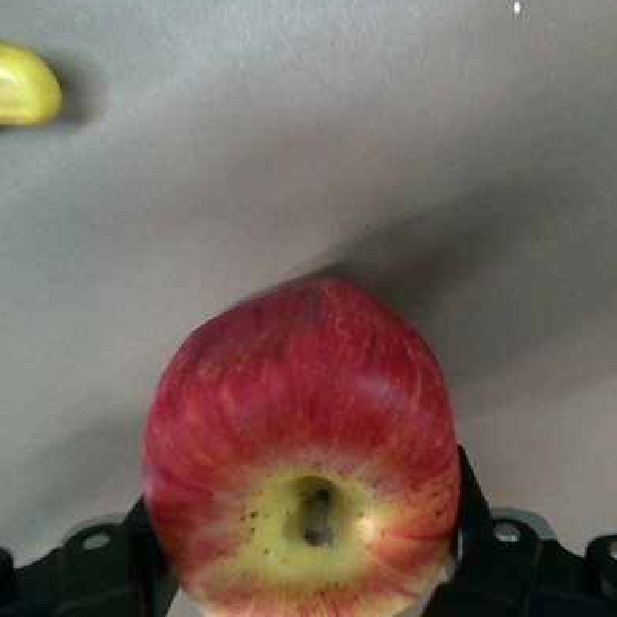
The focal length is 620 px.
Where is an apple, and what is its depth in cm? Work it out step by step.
Position in the image: (302, 459)
Edges: (143, 448), (456, 448)
Size in pixels = 456 - 143 = 313 px
True size ≈ 6.0 cm
Distance from the camera = focal length * true size / size in pixels = 620 * 6.0 / 313 = 11.9 cm
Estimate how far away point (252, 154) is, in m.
0.157
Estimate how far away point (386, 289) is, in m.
0.170
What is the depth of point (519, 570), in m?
0.103
